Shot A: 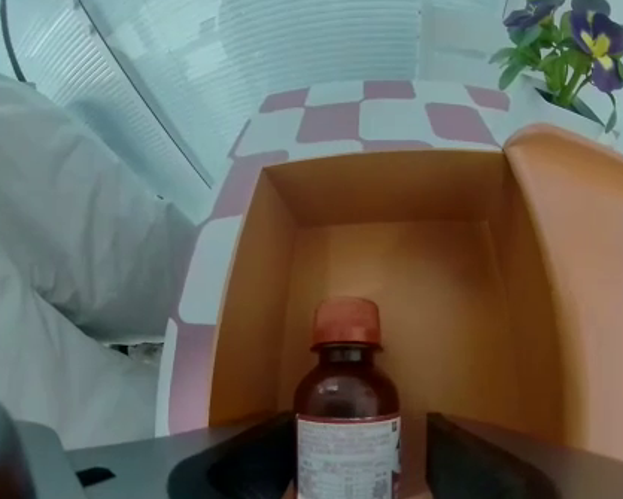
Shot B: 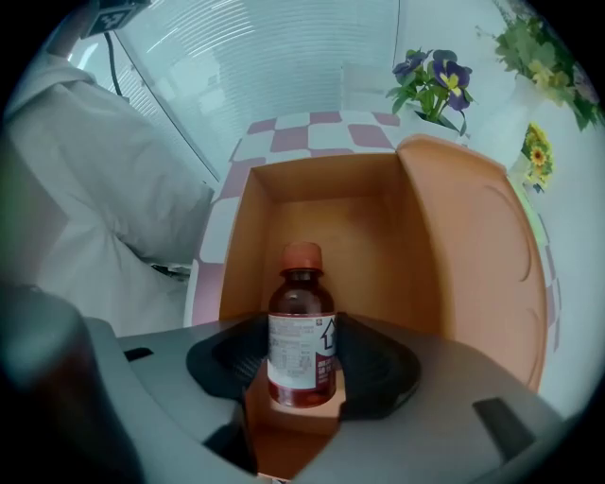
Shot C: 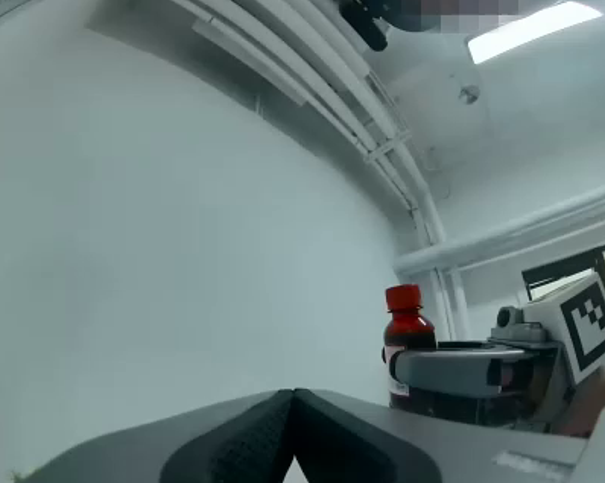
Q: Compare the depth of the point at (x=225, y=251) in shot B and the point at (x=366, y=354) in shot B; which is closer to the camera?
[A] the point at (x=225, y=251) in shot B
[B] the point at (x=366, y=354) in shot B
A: B
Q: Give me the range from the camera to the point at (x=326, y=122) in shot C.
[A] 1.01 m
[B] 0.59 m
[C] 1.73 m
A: C
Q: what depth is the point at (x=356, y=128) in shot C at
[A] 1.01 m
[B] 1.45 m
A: B
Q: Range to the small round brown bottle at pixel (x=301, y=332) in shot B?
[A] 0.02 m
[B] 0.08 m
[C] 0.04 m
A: B
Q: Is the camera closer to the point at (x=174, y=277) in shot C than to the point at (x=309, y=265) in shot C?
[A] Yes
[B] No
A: A
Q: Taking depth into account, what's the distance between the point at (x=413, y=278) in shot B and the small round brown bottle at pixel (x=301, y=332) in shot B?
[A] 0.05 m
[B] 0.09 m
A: B
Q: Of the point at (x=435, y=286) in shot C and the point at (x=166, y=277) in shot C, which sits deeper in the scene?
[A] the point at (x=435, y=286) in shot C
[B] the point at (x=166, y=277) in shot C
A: A
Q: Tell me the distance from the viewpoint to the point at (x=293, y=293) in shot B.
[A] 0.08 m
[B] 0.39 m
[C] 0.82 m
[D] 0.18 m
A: A
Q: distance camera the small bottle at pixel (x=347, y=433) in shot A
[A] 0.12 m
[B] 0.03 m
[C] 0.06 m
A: C
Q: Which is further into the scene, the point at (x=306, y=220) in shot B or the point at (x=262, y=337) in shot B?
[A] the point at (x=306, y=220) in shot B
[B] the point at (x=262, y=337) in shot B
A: A
